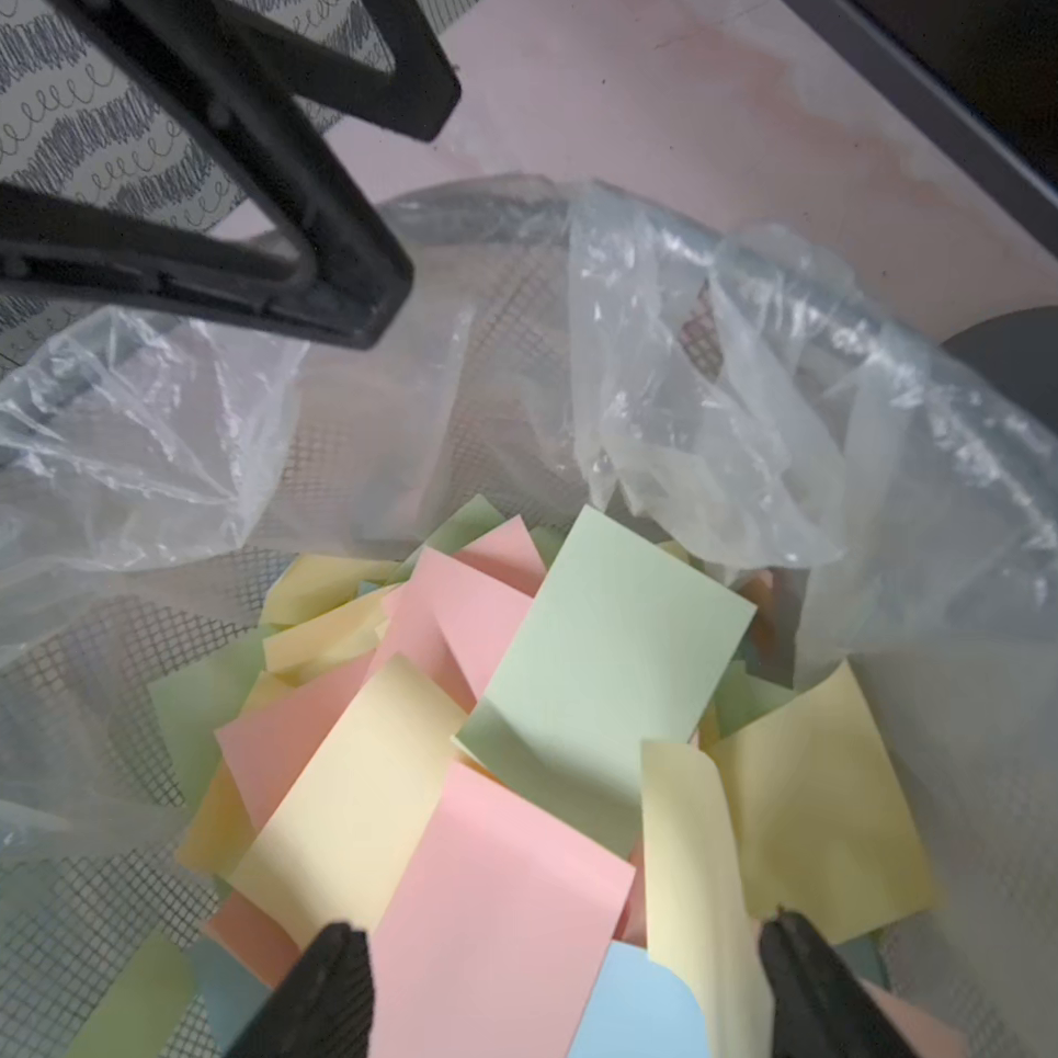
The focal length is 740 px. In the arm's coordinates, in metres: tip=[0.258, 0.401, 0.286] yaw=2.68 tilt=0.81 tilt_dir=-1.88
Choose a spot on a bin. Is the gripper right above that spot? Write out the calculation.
Bin: pixel (57, 690)
Going straight down, the gripper lands at: (613, 894)
Offset right in the image ≈ -0.121 m
Offset up in the image ≈ 0.040 m
Image right, in the arm's axes = (cos(yaw), sin(yaw)) = (cos(2.68), sin(2.68)) = (-0.895, 0.445)
Image up, in the arm's axes = (-sin(yaw), cos(yaw)) = (-0.445, -0.895)
Move = offset right · image right + offset up · image up = -0.121 · (-0.895, 0.445) + 0.040 · (-0.445, -0.895) = (0.090, -0.090) m
New position = tip + move = (0.258, 0.401) + (0.090, -0.090) = (0.348, 0.311) m
Length of the move = √(0.090² + (-0.090)²) = 0.127 m
Lined up (within 0.02 m)? 0.127 ≥ 0.02, so no
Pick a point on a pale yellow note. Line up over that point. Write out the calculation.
Pale yellow note: pixel (698, 892)
Going straight down, the gripper lands at: (613, 894)
Offset right in the image ≈ 0.019 m
Offset up in the image ≈ 0.002 m
Image right, in the arm's axes = (cos(yaw), sin(yaw)) = (cos(2.68), sin(2.68)) = (-0.895, 0.445)
Image up, in the arm's axes = (-sin(yaw), cos(yaw)) = (-0.445, -0.895)
Move = offset right · image right + offset up · image up = 0.019 · (-0.895, 0.445) + 0.002 · (-0.445, -0.895) = (-0.018, 0.007) m
New position = tip + move = (0.258, 0.401) + (-0.018, 0.007) = (0.240, 0.408) m
Length of the move = √((-0.018)² + 0.007²) = 0.019 m
Lined up before moving (within 0.02 m)? 0.019 < 0.02, so yes
